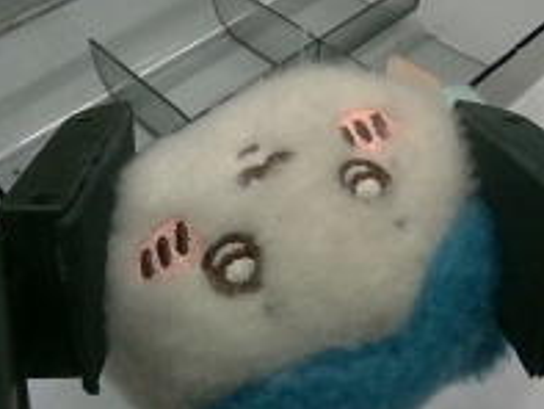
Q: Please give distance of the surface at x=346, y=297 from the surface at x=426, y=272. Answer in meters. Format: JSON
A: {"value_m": 0.012}
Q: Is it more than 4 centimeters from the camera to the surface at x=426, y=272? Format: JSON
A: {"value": true}
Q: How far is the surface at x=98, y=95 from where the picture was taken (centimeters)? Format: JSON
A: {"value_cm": 22.8}
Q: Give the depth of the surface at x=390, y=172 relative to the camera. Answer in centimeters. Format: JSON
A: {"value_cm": 8.2}
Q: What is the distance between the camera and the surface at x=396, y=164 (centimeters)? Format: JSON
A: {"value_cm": 8.3}
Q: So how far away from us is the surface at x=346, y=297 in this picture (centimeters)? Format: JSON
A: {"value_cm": 7.4}
